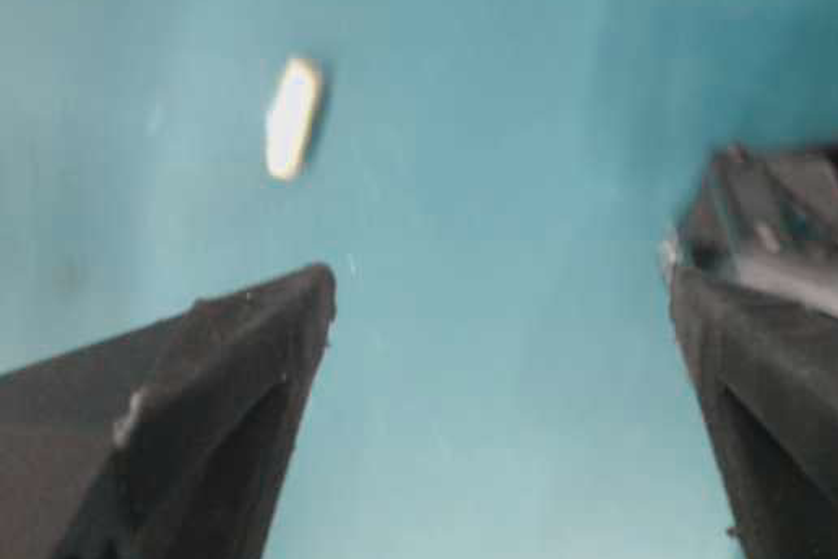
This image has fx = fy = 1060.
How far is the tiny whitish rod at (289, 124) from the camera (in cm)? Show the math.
True size ≈ 3.1 cm
Endpoints: (275, 176), (307, 60)
Apparent size = √((307 - 275)² + (176 - 60)²) = 120 px
Depth = focal length · true size / apparent size = 1060 · 3.1 / 120 = 27.4 cm
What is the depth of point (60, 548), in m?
0.079
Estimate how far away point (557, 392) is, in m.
0.301
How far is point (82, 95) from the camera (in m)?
0.268
